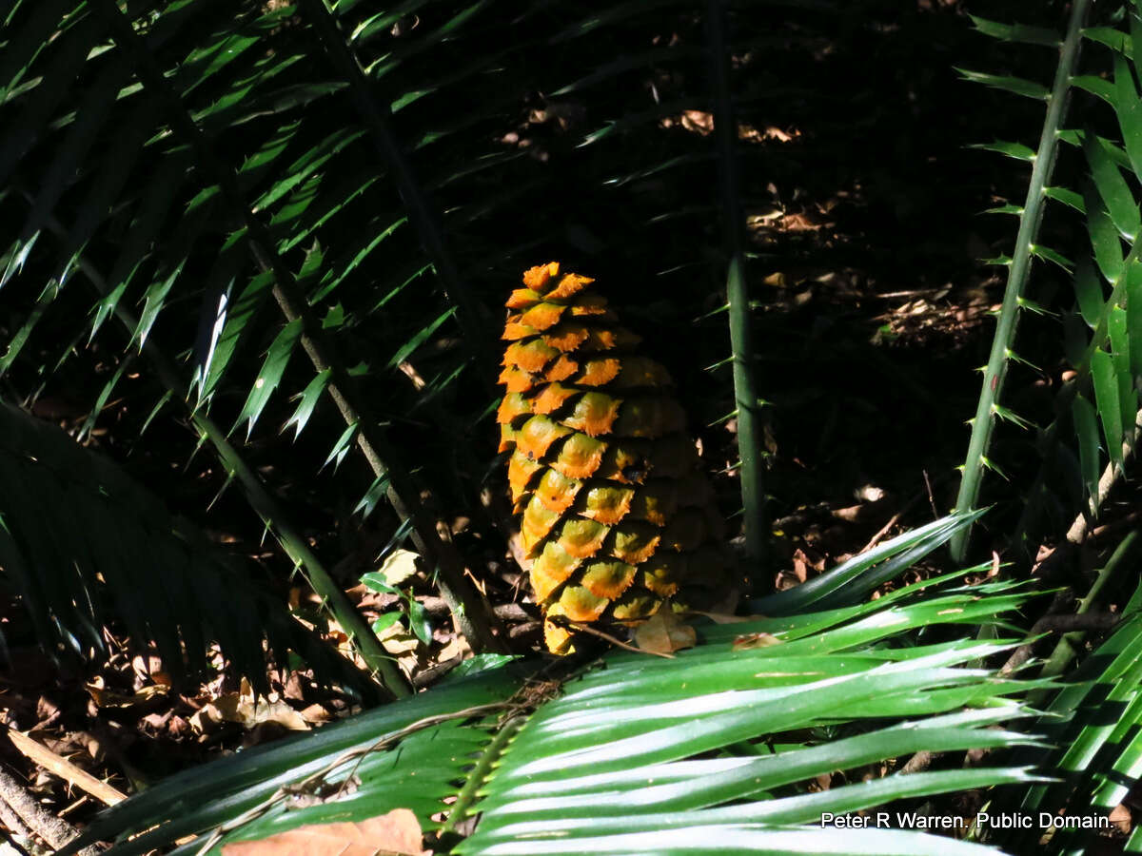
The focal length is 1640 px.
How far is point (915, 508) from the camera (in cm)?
240.4
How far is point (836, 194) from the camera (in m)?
2.81
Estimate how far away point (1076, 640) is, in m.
1.72
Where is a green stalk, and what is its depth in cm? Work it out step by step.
Position in the image: (266, 508)
Endpoints: (53, 221), (403, 692)
Span in the image = sqrt((403 - 53)**2 + (692 - 221)**2) = 587 px
Actual span ~ 70.4 cm
Depth = focal length * actual span / span in the image = 1640 * 70.4 / 587 = 196.7 cm
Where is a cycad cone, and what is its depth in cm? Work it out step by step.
Position in the image: (600, 463)
Endpoints: (542, 264), (645, 617)
Span in the image = sqrt((645 - 542)**2 + (617 - 264)**2) = 368 px
Actual span ~ 35.8 cm
Depth = focal length * actual span / span in the image = 1640 * 35.8 / 368 = 159.5 cm
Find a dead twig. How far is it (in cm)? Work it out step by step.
Position in the image: (603, 635)
Endpoints: (548, 617), (673, 658)
Span in the image = sqrt((673 - 548)**2 + (658 - 617)**2) = 132 px
Actual span ~ 11.8 cm
Depth = focal length * actual span / span in the image = 1640 * 11.8 / 132 = 146.6 cm
